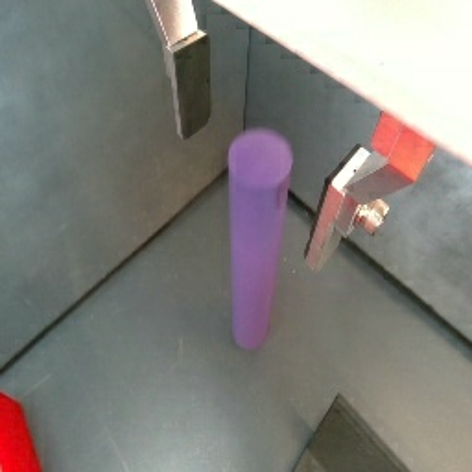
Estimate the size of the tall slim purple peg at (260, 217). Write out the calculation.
True span ≈ 14.6 cm
Edge pixels: (260, 129), (260, 345)
Apparent span = 345 − 129 = 216 px
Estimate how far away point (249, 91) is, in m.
0.358
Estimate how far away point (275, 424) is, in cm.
22.5
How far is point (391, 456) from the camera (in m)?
0.183
